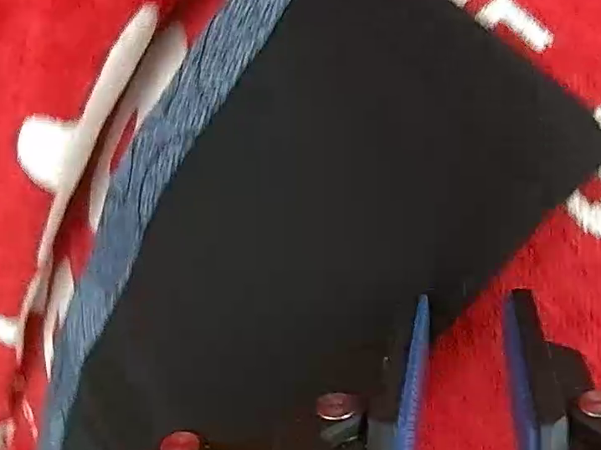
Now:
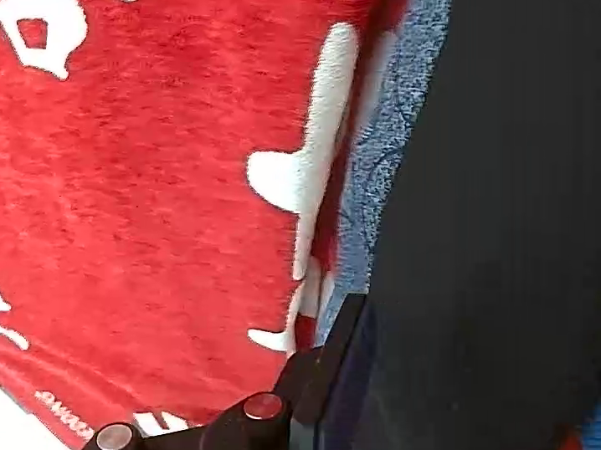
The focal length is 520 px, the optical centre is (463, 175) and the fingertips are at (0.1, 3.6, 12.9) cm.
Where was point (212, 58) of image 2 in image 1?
[16, 19]
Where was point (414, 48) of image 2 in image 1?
[227, 46]
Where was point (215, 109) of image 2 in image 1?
[3, 73]
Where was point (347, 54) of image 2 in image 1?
[143, 40]
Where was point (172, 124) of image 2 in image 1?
out of view
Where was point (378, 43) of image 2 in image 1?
[165, 37]
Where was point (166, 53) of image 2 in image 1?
out of view
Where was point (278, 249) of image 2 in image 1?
[28, 230]
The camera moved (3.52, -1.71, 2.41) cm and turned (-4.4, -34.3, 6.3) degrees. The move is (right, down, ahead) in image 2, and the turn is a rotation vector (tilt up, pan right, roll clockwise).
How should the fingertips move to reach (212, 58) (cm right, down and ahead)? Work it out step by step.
In image 1: (16, 19)
Lens distortion: too large to triangulate
Depth by eye ≈ 23.3 cm
Right of the camera ≈ -12.5 cm
Down from the camera ≈ -5.9 cm
Offset = (right, down, depth) - fingertips = (-12.5, -5.9, 23.3) - (0.1, 3.6, 12.9) = (-12.6, -9.5, 10.4) cm
Would closing now pinch that exact spot? no
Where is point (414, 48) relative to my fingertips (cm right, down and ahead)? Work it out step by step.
In image 1: (227, 46)
Lens distortion: too large to triangulate
Depth by eye ≈ 17.1 cm
Right of the camera = (x - centre x) · depth / focal length = (414 - 463) · 17.1 / 520 = -1.6 cm
Down from the camera = (y - centre y) · depth / focal length = (48 - 175) · 17.1 / 520 = -4.2 cm
Offset = (right, down, depth) - fingertips = (-1.6, -4.2, 17.1) - (0.1, 3.6, 12.9) = (-1.7, -7.8, 4.2) cm
Would closing now pinch that exact spot? no
